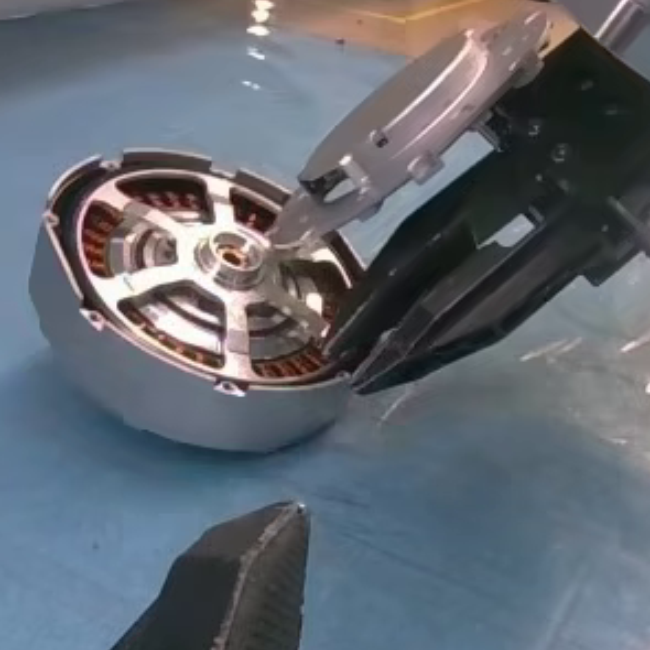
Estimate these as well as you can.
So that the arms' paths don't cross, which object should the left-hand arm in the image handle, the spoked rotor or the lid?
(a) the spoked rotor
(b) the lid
a
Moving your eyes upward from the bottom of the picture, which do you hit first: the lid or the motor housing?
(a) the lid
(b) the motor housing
b
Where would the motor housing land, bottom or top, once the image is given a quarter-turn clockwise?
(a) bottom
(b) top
b
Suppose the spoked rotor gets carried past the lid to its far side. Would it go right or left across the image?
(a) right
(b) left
a
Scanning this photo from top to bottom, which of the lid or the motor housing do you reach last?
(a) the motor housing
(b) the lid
a
